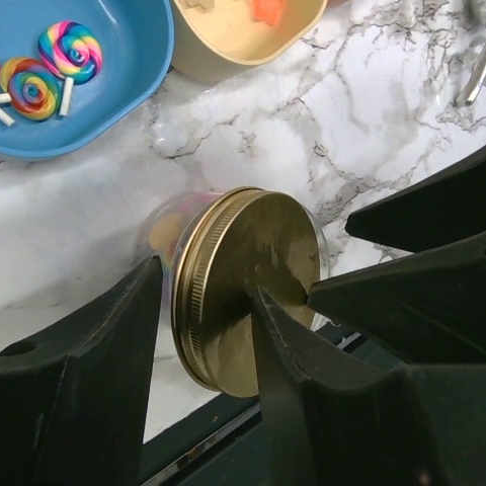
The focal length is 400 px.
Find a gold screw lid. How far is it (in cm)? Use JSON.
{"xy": [252, 240], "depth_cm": 14.5}
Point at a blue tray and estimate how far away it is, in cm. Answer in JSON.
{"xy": [133, 29], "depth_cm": 18.5}
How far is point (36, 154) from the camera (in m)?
0.142
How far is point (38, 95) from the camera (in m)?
0.168
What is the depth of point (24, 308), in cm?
18.6
